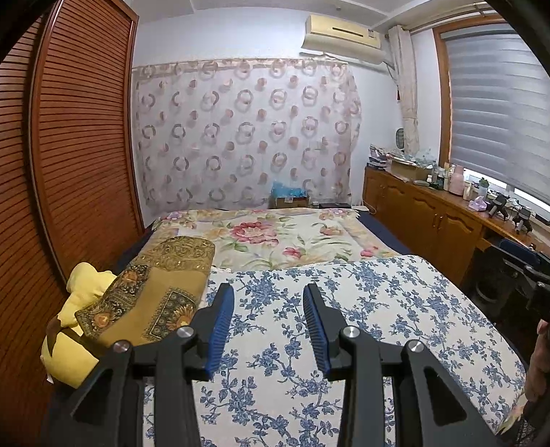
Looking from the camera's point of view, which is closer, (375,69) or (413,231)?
(413,231)

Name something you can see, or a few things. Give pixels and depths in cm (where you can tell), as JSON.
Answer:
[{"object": "blue-flowered white cover", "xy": [362, 318], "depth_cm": 33.2}, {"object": "folded ochre patterned cloth", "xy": [152, 296], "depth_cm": 28.6}, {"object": "brown louvred wardrobe", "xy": [55, 173]}, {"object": "rose-patterned blanket", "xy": [282, 238], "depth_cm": 119.9}]

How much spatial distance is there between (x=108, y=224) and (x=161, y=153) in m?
1.269

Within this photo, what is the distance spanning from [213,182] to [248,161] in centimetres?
39.0

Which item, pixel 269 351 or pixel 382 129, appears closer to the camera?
pixel 269 351

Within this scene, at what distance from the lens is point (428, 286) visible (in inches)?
15.52

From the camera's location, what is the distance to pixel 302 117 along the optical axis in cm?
196.3

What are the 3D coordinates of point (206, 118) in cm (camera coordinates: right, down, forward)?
(-61.9, -97.7, 182.8)

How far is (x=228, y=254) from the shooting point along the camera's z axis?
1.041 meters

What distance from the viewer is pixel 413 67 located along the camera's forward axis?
1488 mm

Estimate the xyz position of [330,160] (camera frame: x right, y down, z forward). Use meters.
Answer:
(0.558, -0.635, 2.136)

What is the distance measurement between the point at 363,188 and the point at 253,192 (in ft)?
3.963

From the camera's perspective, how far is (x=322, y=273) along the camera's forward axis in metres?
0.454

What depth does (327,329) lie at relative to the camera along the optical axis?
3.11 inches

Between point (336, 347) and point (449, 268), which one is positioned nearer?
point (336, 347)

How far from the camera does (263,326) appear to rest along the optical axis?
322 millimetres

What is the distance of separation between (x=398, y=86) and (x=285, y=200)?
172.9 centimetres

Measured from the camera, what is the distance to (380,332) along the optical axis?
29.9 centimetres
